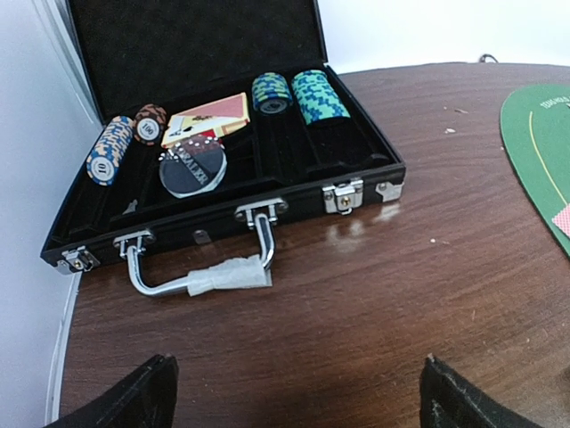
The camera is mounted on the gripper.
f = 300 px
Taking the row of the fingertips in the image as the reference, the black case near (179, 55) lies above it.
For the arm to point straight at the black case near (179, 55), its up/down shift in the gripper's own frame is 143 millimetres up.
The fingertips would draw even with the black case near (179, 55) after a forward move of 292 millimetres.
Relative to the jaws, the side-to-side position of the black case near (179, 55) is 139 millimetres left.
